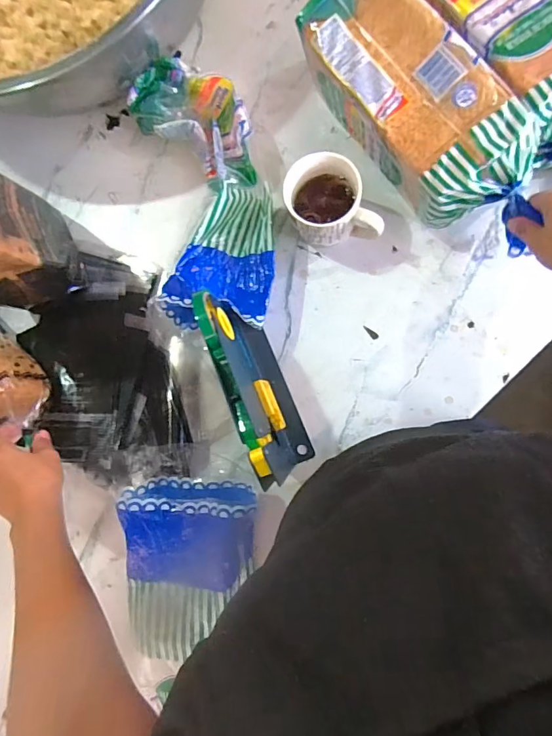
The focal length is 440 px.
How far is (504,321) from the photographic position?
1.736 ft

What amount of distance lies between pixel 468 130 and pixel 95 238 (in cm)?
49.4

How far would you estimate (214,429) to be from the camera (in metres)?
0.579

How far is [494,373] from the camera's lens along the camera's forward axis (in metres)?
0.524

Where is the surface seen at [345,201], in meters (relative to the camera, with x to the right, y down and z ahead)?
(0.084, -0.200, 0.526)

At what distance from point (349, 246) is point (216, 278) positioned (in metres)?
0.179

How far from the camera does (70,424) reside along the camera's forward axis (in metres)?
0.622

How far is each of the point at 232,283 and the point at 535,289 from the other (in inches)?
14.48

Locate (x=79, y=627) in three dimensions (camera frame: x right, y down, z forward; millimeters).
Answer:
(-166, 219, 369)

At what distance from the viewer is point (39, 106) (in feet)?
2.080

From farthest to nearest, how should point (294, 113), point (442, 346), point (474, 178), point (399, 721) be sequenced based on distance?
1. point (294, 113)
2. point (442, 346)
3. point (474, 178)
4. point (399, 721)

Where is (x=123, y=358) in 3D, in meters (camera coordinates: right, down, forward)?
(-0.209, -0.013, 0.599)

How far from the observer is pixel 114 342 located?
1.981 ft

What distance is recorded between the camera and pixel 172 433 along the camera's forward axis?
0.549m

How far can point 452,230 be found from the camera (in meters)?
0.546

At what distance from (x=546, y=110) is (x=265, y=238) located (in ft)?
1.051

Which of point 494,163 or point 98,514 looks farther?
point 98,514

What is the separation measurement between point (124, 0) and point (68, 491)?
2.100 ft

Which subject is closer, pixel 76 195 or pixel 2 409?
pixel 2 409

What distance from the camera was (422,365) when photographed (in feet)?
1.771

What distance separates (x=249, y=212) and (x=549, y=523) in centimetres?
48.2

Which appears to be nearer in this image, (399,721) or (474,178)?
(399,721)

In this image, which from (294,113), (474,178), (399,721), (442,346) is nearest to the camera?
(399,721)
